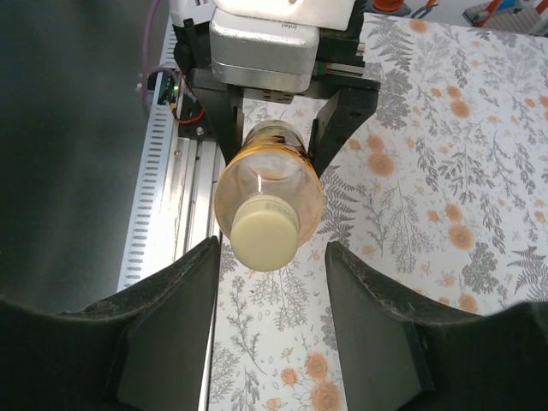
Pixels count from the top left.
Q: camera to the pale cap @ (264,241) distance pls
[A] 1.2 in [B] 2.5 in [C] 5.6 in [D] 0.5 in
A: [C]
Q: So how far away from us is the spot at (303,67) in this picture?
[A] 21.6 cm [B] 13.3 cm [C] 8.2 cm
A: [B]
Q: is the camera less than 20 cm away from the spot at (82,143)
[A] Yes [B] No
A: [B]
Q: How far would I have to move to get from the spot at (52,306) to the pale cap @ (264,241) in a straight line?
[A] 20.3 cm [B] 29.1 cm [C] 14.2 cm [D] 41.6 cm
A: [D]
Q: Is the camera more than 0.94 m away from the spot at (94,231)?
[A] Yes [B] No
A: [B]
